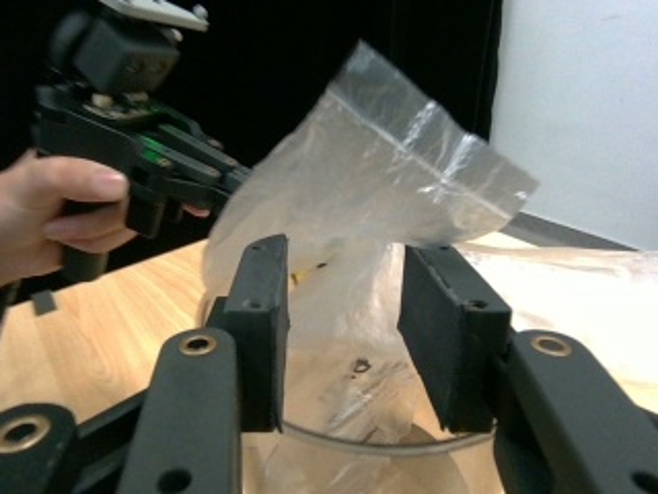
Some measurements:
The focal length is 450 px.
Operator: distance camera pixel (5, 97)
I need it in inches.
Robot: Pixel (5, 97) sits about 35.5 in away.
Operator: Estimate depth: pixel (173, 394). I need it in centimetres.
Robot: Roughly 5.7 cm.
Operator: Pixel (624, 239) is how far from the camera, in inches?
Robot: Looks like 67.1 in.
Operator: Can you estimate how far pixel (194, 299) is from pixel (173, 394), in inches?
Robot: The distance is about 17.7 in.
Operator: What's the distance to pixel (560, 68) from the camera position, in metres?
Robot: That's 1.598 m.
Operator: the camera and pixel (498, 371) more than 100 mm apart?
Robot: no
